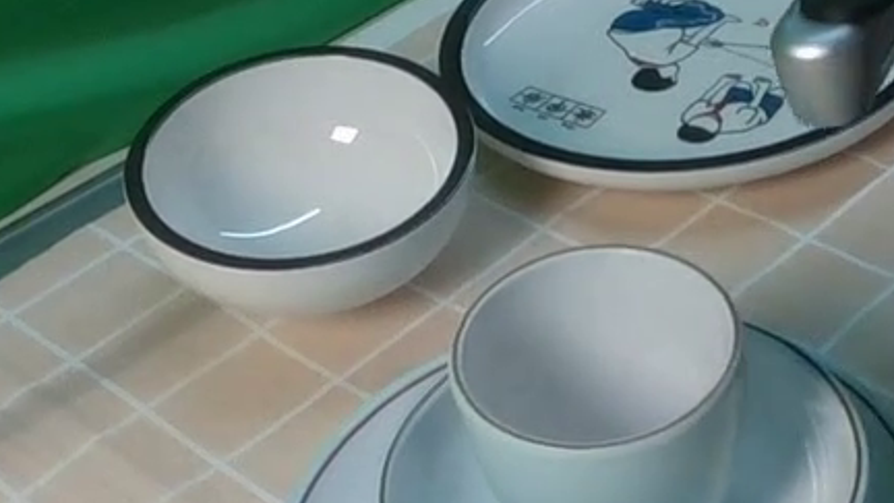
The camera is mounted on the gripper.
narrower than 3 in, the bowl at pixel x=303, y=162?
no

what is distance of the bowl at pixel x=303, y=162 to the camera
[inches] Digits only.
25.3

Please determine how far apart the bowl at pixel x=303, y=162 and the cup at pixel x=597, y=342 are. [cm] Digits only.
19.0

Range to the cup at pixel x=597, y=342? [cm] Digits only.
49.3

